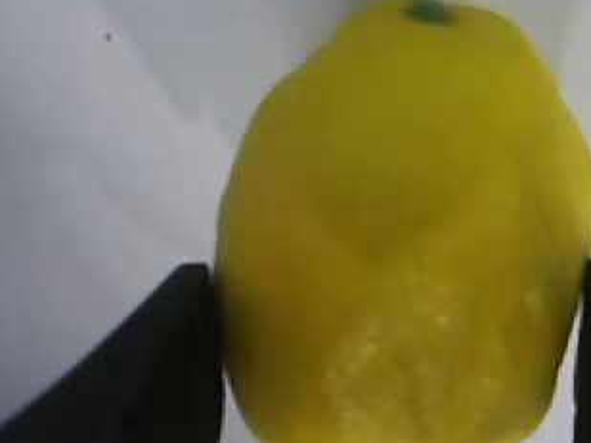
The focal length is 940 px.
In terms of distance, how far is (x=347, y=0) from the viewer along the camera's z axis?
0.14 meters

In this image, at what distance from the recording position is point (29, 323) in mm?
179

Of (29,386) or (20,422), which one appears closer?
(20,422)

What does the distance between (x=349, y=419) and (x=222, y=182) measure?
5.9cm

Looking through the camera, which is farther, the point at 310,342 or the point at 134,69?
the point at 134,69

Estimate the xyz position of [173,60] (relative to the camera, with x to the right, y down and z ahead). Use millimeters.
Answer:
(-19, -25, 146)

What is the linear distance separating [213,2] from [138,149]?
0.03m

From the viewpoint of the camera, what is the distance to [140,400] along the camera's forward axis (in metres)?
0.09

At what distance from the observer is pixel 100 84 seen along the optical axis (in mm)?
151

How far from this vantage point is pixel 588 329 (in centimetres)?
10.8

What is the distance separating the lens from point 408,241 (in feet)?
0.34

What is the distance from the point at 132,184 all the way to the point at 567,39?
74 mm

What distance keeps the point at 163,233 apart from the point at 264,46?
0.04 m

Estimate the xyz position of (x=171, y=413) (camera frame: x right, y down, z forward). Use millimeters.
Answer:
(-12, 19, 101)

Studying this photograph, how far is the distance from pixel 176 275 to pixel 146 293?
0.06 metres

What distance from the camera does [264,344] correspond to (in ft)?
0.37

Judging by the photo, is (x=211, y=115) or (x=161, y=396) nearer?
(x=161, y=396)

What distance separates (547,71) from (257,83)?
4.5 cm

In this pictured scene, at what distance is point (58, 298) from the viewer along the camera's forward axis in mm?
175

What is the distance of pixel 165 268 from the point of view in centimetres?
16.7

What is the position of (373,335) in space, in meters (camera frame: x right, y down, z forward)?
(0.009, 0.012, 0.105)
